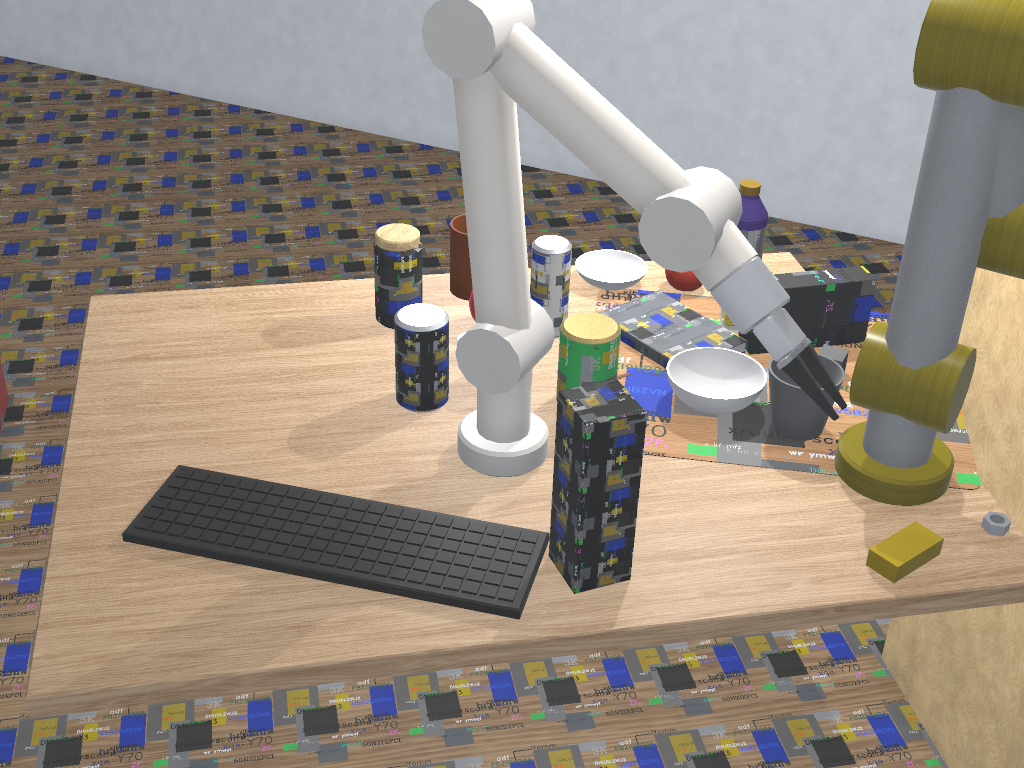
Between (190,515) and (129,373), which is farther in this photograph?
(129,373)

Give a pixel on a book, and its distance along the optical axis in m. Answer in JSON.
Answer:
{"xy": [668, 328], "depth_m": 1.777}

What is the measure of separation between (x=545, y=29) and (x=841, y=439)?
311.4 cm

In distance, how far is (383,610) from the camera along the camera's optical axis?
1311 millimetres

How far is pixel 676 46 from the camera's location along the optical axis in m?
4.204

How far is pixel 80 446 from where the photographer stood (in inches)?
60.43

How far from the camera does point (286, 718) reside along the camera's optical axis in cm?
240.6

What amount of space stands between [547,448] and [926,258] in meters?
0.475

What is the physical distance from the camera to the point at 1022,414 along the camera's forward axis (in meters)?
2.031

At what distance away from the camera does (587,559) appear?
1321 mm

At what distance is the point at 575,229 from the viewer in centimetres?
421.6

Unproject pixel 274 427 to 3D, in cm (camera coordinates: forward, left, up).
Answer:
(158.0, 28.7, -5.3)

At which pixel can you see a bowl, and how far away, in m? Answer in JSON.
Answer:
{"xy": [611, 269], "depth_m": 1.948}

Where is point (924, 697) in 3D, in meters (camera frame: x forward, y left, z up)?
(2.422, -0.764, -0.580)

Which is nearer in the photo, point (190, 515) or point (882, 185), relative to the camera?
point (190, 515)

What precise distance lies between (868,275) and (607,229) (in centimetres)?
250.2

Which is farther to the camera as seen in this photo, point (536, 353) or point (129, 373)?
point (129, 373)

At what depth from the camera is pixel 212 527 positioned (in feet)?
4.552

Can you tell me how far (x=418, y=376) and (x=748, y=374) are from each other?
1.385 feet
